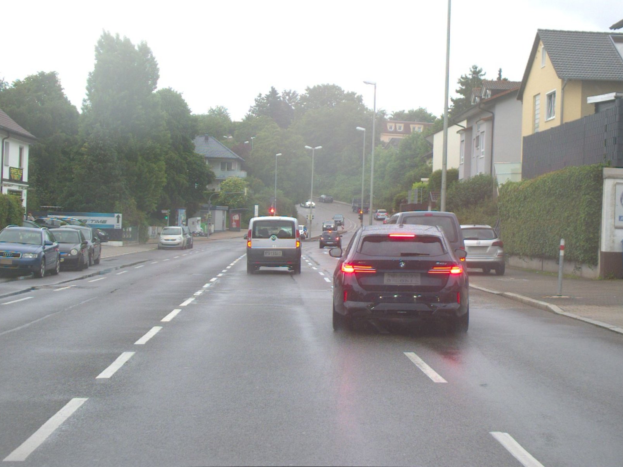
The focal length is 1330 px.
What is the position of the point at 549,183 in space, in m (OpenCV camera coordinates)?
(7.57, -1.57, 42.66)

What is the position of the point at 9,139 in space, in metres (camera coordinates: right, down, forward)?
(-17.58, -5.40, 77.26)

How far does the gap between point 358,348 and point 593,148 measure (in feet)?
77.6

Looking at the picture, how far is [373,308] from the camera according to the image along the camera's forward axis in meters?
17.6

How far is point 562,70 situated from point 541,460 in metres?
60.3

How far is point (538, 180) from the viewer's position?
46.4 metres

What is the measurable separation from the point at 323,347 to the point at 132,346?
2668mm

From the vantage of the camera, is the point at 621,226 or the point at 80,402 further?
the point at 621,226

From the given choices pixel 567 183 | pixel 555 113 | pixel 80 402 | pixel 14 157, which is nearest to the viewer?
pixel 80 402

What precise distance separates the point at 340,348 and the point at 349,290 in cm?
76

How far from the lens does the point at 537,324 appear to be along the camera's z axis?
2139 centimetres

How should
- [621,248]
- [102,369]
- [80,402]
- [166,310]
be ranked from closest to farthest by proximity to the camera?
[80,402]
[102,369]
[166,310]
[621,248]

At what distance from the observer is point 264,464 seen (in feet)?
27.7

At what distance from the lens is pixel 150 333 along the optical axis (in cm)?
1859

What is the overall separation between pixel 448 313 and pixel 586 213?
68.6ft

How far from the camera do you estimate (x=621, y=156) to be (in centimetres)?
3566

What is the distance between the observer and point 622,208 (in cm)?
3536

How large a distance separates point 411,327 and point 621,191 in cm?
1923

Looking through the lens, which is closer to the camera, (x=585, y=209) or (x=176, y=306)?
(x=176, y=306)

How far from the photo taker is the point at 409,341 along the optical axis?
17.7m

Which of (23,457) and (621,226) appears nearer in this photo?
(23,457)

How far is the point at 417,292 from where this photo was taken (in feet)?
57.6

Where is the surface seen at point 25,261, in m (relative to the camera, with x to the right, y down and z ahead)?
(-8.09, 0.79, 37.61)
